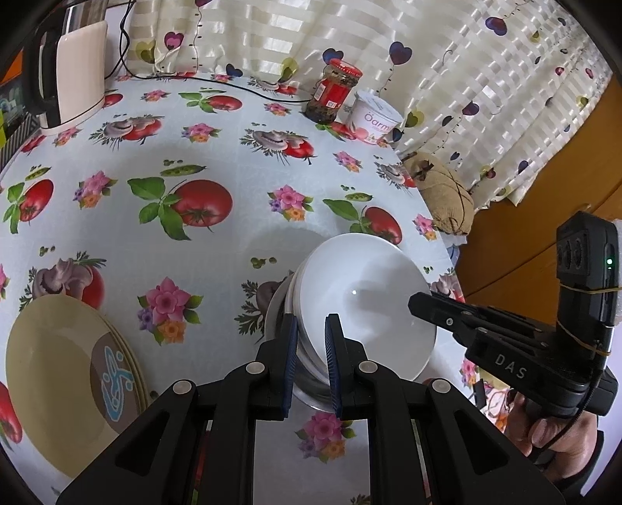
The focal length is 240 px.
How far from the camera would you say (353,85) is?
0.348 metres

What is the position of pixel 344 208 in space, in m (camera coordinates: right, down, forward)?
(0.047, -0.071, 0.315)

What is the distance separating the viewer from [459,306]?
0.148 metres

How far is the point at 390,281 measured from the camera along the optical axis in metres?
0.191

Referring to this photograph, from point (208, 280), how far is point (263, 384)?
0.148m

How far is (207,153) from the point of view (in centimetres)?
26.8

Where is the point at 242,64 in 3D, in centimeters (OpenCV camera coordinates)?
(-14.5, -42.9, 37.5)

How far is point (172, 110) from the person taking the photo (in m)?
0.286

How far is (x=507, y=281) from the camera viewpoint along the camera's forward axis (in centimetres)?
72.2

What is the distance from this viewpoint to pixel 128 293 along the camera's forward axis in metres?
0.161

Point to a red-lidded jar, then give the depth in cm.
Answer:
(336,93), 35.9 cm

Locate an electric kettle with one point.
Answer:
(77, 74)

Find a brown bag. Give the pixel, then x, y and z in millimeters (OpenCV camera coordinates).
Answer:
(439, 194), at (365, -187, 586)

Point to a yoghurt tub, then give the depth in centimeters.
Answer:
(374, 117), 39.5 centimeters

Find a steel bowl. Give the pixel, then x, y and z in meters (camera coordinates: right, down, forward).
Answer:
(307, 392), at (-0.001, 0.093, 0.152)

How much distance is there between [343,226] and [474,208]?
802 mm

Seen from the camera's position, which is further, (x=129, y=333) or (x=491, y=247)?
(x=491, y=247)

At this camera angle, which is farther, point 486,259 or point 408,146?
point 486,259

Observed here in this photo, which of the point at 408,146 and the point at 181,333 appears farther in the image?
the point at 408,146

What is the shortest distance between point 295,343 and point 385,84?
635 millimetres

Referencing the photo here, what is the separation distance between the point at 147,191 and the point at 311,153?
0.811 ft

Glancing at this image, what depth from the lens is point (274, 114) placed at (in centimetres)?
37.9
